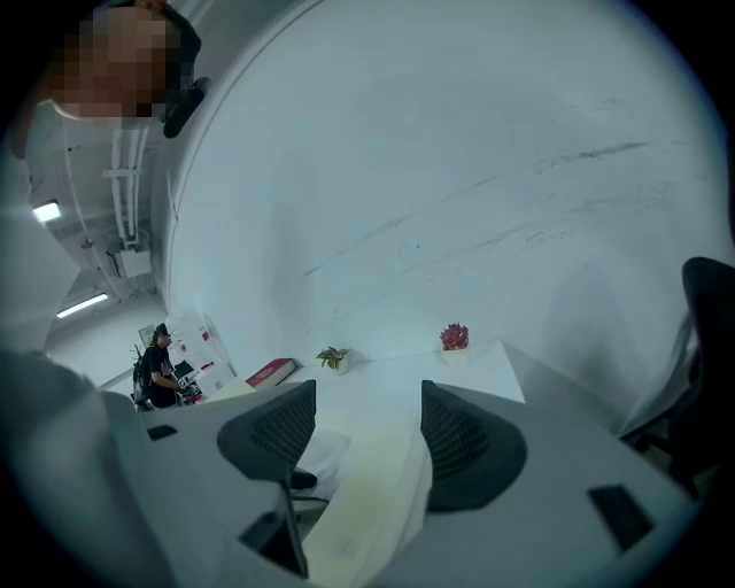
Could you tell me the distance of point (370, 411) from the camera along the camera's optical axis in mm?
299

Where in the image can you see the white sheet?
(315, 442)

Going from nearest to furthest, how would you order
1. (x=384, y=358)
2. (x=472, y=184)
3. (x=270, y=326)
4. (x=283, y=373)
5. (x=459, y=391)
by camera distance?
1. (x=459, y=391)
2. (x=472, y=184)
3. (x=384, y=358)
4. (x=283, y=373)
5. (x=270, y=326)

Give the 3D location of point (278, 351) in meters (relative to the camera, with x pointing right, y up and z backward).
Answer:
(-0.383, -0.248, -0.676)

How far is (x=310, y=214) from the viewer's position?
420 millimetres

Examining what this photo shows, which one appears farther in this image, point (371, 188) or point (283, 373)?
point (283, 373)

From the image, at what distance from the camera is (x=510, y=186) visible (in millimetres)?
232

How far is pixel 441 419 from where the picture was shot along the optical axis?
0.070m

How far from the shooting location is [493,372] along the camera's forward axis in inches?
9.77

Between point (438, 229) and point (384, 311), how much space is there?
22.1cm

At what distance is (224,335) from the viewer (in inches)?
37.09

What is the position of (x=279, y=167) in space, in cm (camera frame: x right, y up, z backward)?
(-26.3, 37.9, -41.6)

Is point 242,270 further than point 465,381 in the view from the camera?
Yes

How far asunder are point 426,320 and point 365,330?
0.162m

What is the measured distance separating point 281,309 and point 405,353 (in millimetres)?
441

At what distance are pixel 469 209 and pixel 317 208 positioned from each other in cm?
34.8

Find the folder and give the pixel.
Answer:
(368, 494)

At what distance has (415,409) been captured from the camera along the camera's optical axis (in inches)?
10.27

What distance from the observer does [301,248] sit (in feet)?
1.523
